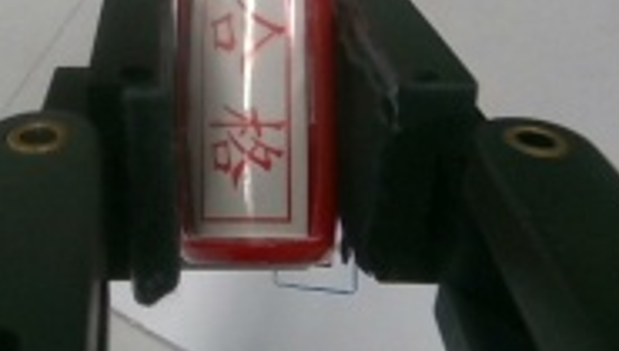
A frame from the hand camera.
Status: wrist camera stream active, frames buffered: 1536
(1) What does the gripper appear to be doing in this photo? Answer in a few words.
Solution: Gripping an object with Chinese characters
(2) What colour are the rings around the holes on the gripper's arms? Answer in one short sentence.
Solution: The rings are a brassy gold colour.
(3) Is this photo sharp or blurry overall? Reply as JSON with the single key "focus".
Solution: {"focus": "blurry"}
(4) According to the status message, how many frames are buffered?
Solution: 1536 frames
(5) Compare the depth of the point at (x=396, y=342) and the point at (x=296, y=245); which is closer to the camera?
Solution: That's the point at (x=296, y=245).
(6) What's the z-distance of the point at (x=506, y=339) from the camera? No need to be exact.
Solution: The camera is 8 cm from the point at (x=506, y=339).
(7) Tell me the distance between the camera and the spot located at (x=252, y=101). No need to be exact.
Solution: Close to 10 cm.
